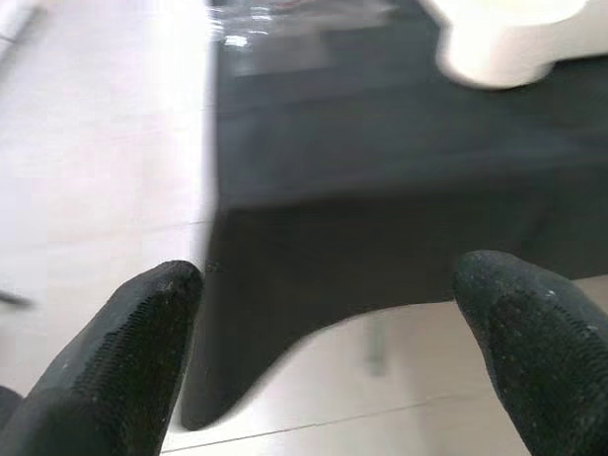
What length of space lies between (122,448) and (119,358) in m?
0.013

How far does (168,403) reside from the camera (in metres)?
0.076

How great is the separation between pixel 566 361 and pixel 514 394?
1.6 cm

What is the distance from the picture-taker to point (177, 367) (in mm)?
81

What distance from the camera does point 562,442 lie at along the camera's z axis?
0.203 feet

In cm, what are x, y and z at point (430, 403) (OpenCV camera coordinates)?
(26.1, 36.1, 81.8)

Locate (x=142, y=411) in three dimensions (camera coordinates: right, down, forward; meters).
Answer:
(-0.027, 0.030, 0.065)

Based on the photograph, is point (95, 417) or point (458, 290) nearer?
point (95, 417)

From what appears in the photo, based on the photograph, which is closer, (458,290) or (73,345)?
(73,345)

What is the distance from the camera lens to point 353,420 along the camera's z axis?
80.5 cm

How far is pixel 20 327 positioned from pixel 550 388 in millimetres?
1079

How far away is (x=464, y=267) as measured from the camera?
0.095m

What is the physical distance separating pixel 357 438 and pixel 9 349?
75.9 centimetres

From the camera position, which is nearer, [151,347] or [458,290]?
[151,347]

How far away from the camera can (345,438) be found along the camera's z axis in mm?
788

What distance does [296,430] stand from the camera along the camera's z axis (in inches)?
31.36

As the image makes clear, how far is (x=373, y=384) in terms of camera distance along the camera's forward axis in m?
0.843

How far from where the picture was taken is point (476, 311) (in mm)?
87

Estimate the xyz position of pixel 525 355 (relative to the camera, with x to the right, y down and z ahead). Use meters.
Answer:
(0.039, 0.023, 0.071)
